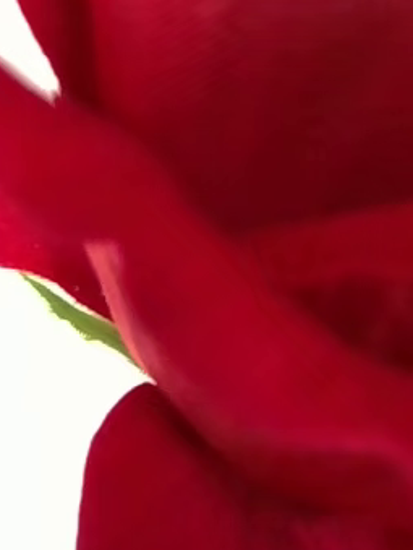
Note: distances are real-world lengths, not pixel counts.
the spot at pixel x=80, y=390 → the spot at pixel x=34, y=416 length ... 22 millimetres
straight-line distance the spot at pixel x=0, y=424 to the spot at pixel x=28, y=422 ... 11 millimetres
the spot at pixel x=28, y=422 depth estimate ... 286 millimetres
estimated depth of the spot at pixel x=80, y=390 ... 287 millimetres
